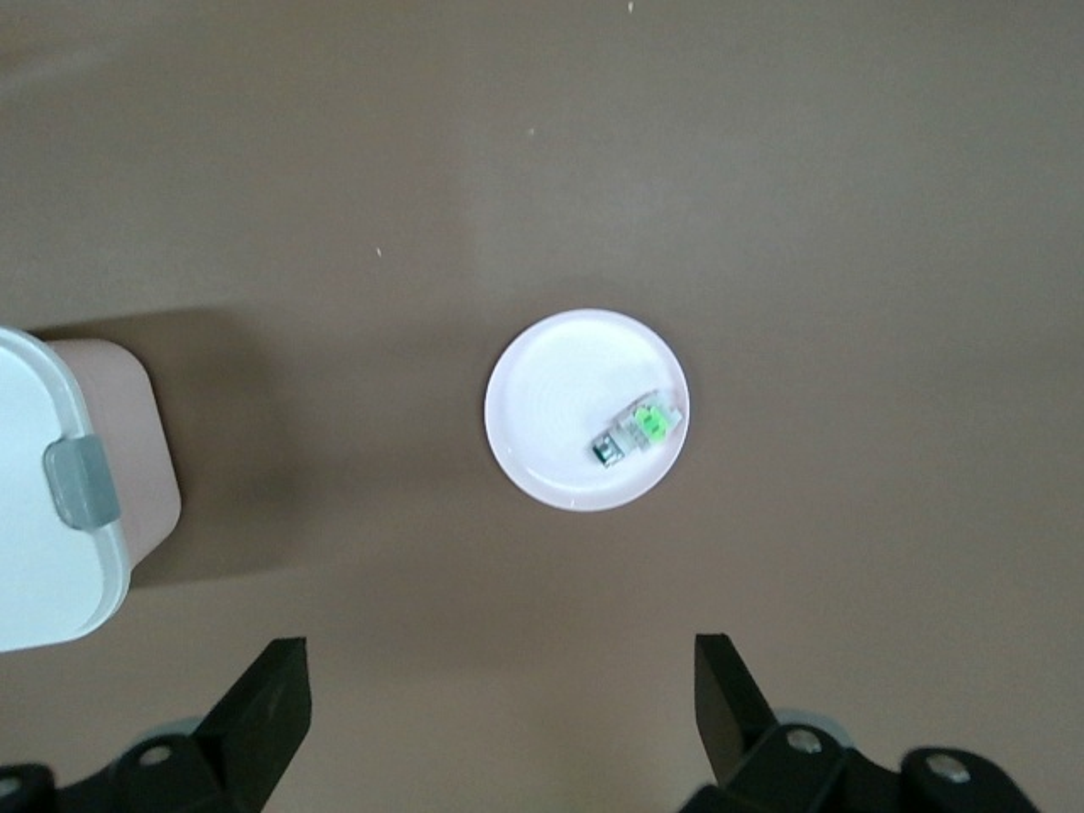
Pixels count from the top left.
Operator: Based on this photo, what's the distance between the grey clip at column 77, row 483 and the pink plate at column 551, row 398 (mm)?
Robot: 369
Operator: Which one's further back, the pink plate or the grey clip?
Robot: pink plate
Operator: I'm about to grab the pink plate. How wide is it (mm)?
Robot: 185
